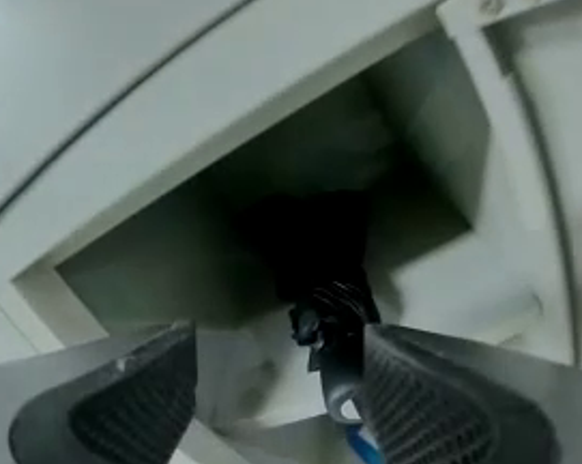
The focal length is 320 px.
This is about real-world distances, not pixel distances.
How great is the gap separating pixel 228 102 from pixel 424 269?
0.822 feet

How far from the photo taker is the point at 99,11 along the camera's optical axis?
4.30 inches

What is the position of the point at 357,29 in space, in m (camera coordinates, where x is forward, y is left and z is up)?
(0.113, -0.028, 0.081)

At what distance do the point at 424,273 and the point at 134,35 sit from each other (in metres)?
0.30

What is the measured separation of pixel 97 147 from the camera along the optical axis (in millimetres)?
142

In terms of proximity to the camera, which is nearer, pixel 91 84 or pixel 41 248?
pixel 91 84

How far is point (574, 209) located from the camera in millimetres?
118

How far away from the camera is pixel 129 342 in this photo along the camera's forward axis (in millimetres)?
90

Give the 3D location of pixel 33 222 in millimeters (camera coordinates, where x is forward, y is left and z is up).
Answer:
(162, 152, 0)

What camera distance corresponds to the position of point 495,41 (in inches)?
3.83

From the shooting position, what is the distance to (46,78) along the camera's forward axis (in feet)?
0.41

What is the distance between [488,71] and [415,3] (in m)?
0.04

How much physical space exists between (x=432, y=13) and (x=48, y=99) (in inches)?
7.36

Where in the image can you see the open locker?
(490, 172)

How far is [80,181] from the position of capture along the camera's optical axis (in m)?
0.15

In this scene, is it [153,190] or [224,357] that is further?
[224,357]

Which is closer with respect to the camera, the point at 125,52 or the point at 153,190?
the point at 125,52

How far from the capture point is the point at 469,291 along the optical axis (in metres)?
0.26
